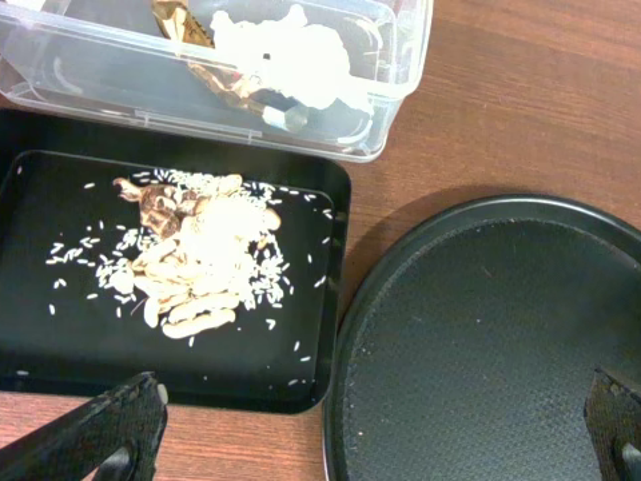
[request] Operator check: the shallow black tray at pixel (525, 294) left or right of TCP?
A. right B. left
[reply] A
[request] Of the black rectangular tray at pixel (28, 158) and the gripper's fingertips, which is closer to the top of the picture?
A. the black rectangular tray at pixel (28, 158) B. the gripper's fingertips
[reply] A
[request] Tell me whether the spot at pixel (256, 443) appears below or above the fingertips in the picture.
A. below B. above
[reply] A
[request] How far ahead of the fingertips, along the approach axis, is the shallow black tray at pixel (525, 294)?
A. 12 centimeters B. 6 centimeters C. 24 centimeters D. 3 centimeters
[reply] C
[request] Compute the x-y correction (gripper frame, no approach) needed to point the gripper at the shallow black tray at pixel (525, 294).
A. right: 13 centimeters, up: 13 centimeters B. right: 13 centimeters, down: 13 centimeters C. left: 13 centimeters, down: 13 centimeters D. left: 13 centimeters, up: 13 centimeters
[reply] B
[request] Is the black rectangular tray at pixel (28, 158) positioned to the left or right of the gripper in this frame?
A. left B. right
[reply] A
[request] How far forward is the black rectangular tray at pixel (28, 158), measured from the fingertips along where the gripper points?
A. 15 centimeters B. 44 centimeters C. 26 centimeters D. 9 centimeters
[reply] C
